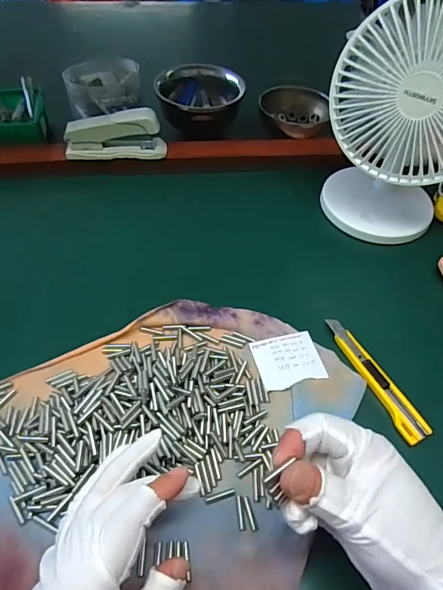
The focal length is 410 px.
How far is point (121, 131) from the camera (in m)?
0.502
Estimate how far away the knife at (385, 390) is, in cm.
37.2
